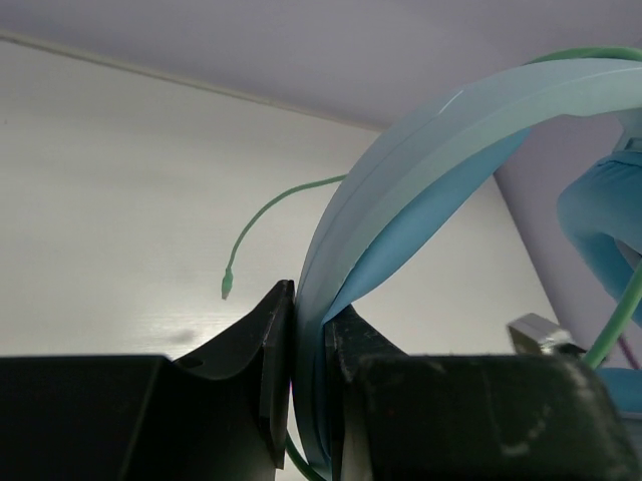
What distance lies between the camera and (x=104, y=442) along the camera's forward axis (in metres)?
0.03

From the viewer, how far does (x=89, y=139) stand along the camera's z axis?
0.46 m

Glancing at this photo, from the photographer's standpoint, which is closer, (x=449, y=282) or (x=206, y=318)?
(x=206, y=318)

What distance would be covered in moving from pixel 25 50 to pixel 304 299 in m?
0.57

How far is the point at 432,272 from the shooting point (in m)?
0.64

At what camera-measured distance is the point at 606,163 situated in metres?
0.14

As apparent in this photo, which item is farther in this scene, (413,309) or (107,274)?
(413,309)

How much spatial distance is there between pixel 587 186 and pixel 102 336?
400mm

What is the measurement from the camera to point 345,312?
0.351ft

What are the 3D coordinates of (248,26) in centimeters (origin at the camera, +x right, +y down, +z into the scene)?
(-10.4, -30.2, 53.5)

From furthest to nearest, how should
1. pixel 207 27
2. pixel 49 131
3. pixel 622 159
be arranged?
1. pixel 207 27
2. pixel 49 131
3. pixel 622 159

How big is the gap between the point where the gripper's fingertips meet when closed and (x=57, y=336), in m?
0.32

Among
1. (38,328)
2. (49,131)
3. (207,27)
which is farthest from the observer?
(207,27)

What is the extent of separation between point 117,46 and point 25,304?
36.6cm

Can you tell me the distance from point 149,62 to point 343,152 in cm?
32.3

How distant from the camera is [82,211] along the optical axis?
1.367ft

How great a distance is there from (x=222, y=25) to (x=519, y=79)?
0.54m

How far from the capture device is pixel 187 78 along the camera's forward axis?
1.912 ft

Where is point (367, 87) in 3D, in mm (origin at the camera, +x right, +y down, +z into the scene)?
(75, -272, 671)

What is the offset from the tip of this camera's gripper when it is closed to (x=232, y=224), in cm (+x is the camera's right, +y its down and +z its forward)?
(-11.1, -4.3, 35.1)

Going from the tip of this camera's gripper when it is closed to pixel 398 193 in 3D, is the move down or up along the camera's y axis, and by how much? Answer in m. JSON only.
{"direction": "up", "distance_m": 0.029}

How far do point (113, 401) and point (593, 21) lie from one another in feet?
2.74

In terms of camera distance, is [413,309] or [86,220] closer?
[86,220]

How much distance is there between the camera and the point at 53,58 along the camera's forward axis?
0.49 meters

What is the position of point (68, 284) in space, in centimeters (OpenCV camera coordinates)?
(-24.8, 3.7, 37.8)

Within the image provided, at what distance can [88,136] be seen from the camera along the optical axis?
460 mm

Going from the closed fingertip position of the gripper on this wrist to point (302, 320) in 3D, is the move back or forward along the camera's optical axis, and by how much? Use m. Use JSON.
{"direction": "back", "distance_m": 0.043}
